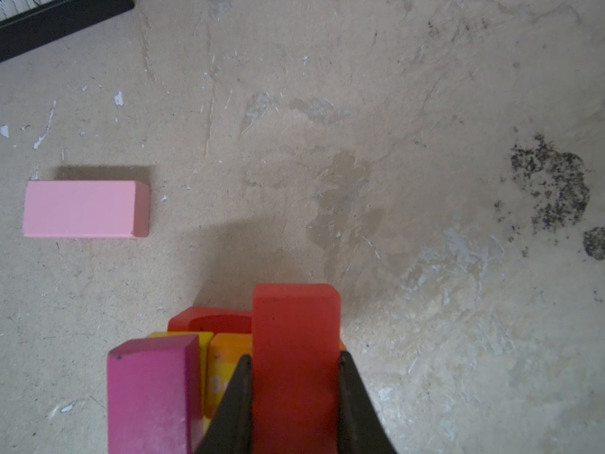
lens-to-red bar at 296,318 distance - 8.2 centimetres
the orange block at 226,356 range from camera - 10.4 centimetres
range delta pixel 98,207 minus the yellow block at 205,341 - 2.7 centimetres
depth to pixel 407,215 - 16.0 centimetres
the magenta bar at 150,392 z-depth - 8.6 centimetres
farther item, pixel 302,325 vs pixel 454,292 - Pixel 454,292
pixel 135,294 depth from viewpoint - 14.5 centimetres
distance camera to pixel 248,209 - 15.4 centimetres
